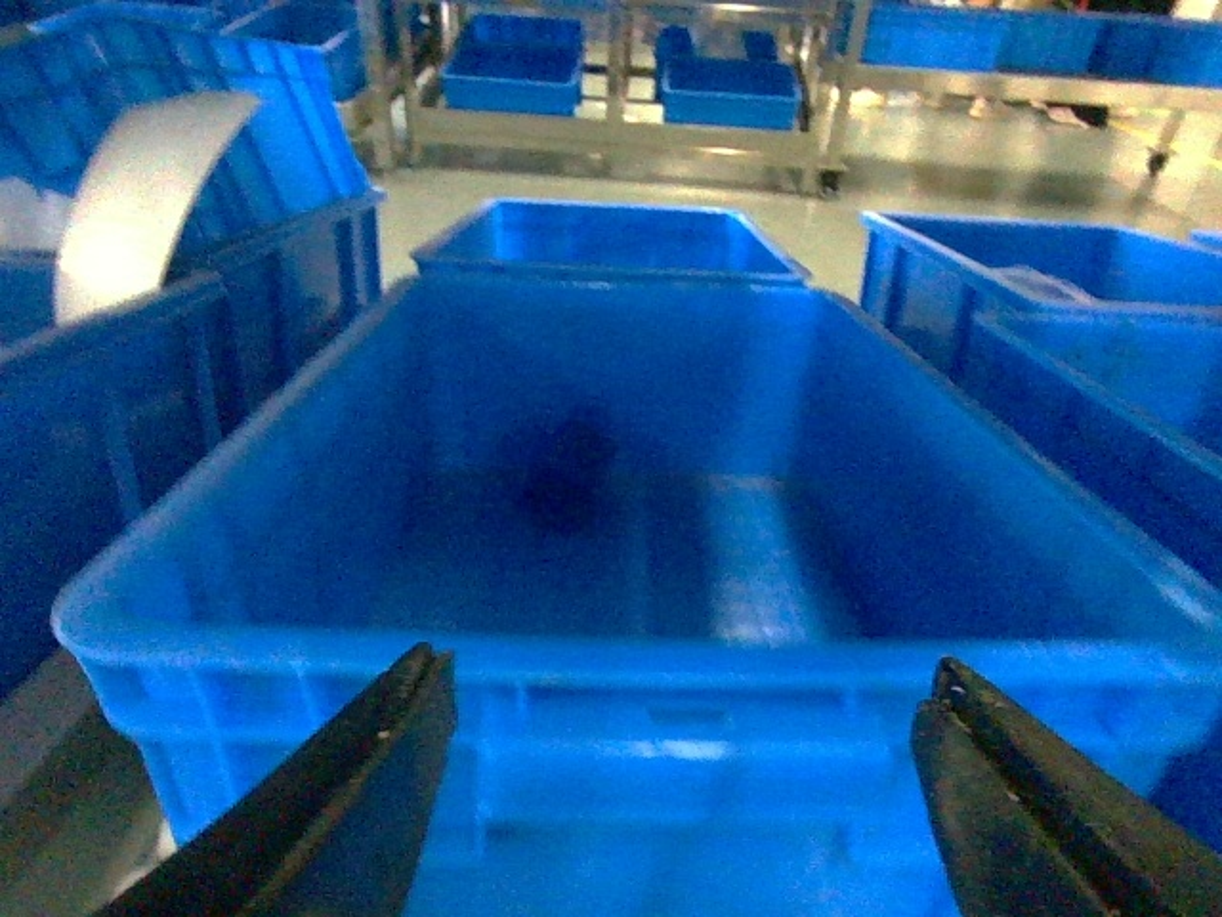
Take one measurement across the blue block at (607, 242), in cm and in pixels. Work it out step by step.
True span ~ 31.5 cm
Endpoints: (440, 235), (780, 250)
Span in the image = sqrt((780 - 440)**2 + (250 - 235)**2) = 340 px
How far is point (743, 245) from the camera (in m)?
0.85
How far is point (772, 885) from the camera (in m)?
0.23
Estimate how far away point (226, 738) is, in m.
0.19
